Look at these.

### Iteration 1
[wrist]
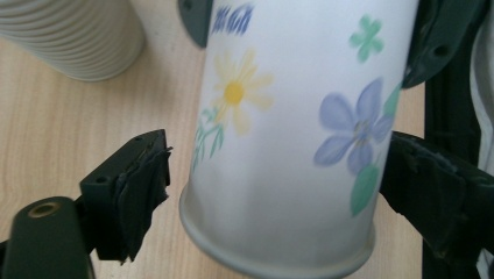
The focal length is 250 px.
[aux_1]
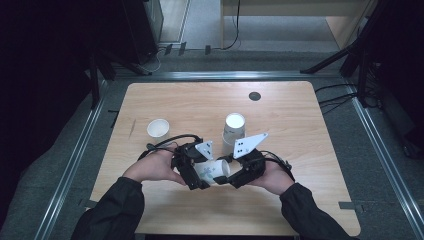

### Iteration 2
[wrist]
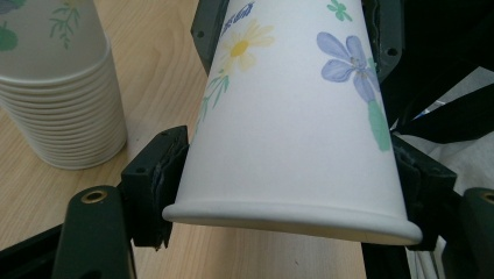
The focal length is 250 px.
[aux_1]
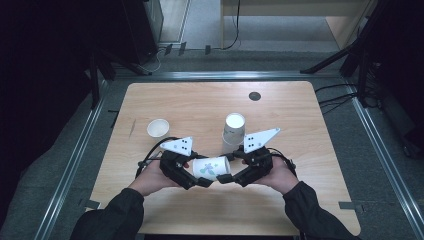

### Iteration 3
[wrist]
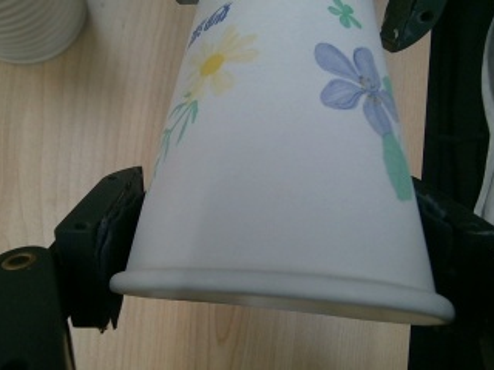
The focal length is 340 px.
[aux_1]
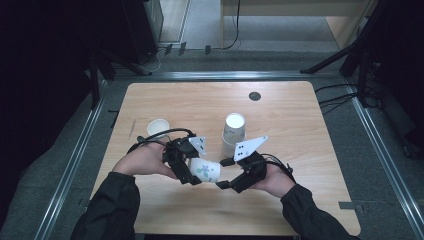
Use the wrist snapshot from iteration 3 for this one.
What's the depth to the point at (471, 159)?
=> 23.5 centimetres
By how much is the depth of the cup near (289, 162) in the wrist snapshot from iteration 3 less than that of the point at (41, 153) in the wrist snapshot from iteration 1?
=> 11.7 centimetres
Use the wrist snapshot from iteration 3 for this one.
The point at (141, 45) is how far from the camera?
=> 20.2 centimetres
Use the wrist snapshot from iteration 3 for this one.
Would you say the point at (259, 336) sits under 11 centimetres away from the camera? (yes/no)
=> no
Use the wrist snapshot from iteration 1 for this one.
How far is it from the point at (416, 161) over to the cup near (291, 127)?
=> 4.5 centimetres
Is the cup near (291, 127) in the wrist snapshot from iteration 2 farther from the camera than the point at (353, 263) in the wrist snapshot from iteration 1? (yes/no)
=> no
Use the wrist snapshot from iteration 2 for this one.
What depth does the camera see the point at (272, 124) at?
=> 5.5 centimetres
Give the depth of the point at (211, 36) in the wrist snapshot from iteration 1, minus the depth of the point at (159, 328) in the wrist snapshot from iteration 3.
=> -11.7 centimetres
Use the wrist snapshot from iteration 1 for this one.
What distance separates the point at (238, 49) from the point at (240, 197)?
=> 4.1 centimetres
